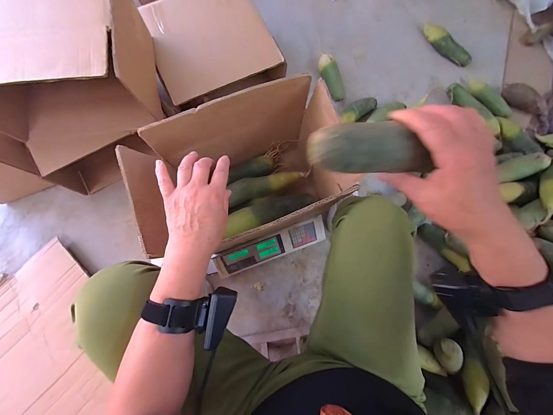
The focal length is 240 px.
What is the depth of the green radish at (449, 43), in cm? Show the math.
Endpoints: (424, 24), (466, 66)
Real size ≈ 22.8 cm
Size in pixels = √((466 - 424)² + (66 - 24)²) = 59 px
Depth = focal length · real size / size in pixels = 240 · 22.8 / 59 = 92.7 cm
